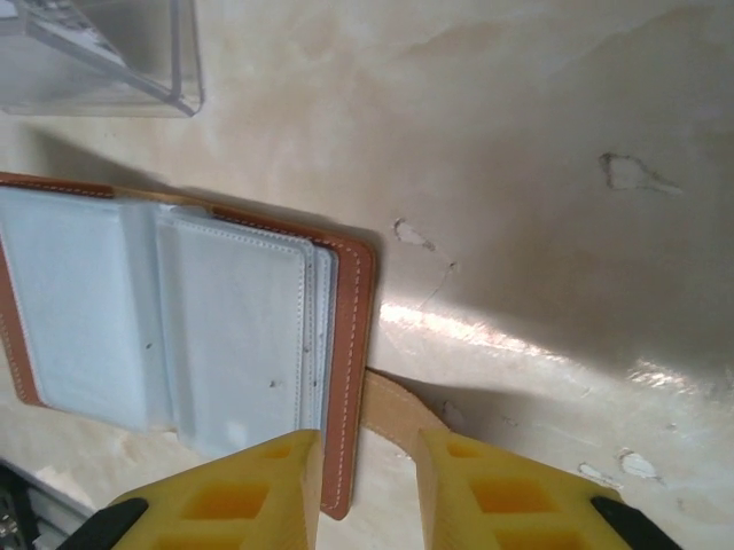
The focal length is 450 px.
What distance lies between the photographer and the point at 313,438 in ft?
0.276

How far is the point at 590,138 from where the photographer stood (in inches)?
3.74

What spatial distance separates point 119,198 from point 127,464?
15.4cm

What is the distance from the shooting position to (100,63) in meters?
0.132

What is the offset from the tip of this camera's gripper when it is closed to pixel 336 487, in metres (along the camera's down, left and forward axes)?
(0.037, 0.011, 0.062)

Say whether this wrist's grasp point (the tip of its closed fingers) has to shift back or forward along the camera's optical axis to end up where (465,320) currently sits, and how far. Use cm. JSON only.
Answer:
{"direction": "forward", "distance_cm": 2.8}

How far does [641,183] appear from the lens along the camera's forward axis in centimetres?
9.3

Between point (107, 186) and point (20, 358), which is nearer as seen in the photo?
point (107, 186)

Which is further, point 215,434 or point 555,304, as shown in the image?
point 215,434

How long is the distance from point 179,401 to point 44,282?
6.6 centimetres

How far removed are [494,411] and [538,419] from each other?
0.46 inches

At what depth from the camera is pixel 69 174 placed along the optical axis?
177 millimetres

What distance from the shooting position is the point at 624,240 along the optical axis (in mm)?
98

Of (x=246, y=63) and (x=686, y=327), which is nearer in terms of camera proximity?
(x=686, y=327)

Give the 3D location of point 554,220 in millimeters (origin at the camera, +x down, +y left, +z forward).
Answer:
(-14, -43, 103)

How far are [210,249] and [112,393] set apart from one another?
3.37 inches

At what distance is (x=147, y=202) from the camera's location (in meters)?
0.146

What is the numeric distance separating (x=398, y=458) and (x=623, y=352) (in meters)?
0.077

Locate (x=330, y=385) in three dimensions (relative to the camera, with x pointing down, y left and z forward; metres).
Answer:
(0.033, 0.011, 0.141)

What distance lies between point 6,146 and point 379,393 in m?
0.190

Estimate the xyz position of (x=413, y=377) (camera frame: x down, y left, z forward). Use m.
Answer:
(0.029, -0.014, 0.134)

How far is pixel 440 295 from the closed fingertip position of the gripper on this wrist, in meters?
0.047

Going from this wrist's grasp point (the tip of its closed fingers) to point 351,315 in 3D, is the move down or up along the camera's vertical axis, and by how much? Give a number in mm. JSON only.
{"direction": "up", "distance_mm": 25}

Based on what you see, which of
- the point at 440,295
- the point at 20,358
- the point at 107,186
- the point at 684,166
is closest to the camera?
the point at 684,166

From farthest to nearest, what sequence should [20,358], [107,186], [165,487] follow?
1. [20,358]
2. [107,186]
3. [165,487]

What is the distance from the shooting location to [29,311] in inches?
6.75

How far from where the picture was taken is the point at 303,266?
128 millimetres
